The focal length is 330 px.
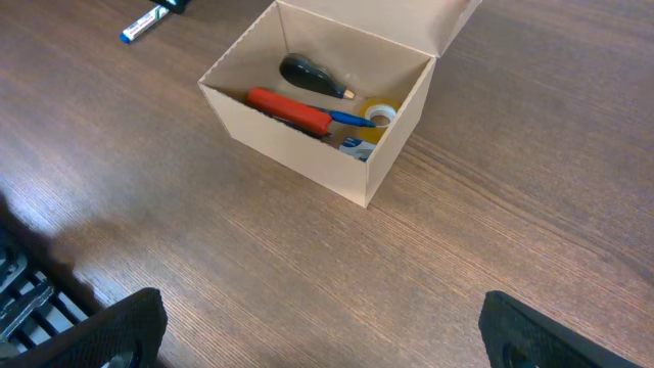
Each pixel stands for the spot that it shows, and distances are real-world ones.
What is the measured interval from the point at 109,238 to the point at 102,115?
0.185 metres

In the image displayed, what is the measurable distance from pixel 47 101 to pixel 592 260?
27.66 inches

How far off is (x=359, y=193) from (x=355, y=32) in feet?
0.547

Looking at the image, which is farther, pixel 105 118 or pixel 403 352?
pixel 105 118

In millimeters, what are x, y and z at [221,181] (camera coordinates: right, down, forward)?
(-122, -1, 393)

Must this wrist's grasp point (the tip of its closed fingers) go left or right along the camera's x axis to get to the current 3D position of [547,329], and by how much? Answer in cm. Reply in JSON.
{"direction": "right", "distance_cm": 4.7}

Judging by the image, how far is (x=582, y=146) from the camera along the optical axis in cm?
36.7

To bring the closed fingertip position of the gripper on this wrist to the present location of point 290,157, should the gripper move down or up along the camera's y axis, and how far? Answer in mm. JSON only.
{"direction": "up", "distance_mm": 62}

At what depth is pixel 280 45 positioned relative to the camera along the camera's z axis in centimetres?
40.8

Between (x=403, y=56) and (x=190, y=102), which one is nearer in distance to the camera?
(x=403, y=56)

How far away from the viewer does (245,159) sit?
0.402 meters

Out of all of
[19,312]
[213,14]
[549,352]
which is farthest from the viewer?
[213,14]

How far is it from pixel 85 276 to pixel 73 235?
0.055 meters

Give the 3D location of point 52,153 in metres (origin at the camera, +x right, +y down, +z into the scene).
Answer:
(-0.359, -0.038, 0.434)

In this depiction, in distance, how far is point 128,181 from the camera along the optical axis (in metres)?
0.406

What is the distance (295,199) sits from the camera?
37.4 centimetres

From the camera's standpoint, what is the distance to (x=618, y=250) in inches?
12.53

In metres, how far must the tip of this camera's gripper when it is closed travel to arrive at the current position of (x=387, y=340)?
0.247

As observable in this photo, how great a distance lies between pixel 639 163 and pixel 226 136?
0.468 m

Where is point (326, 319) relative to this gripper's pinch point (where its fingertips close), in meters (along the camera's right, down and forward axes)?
(0.003, 0.097, 0.225)

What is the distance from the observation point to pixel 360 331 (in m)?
0.312

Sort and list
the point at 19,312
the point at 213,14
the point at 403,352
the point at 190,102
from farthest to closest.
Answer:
the point at 213,14 > the point at 190,102 > the point at 19,312 > the point at 403,352

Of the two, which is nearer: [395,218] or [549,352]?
[549,352]

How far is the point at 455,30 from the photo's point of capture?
316 mm

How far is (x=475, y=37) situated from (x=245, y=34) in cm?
30.9

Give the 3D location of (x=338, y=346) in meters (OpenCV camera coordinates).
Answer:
(0.014, 0.153, 0.309)

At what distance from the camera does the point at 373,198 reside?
0.366m
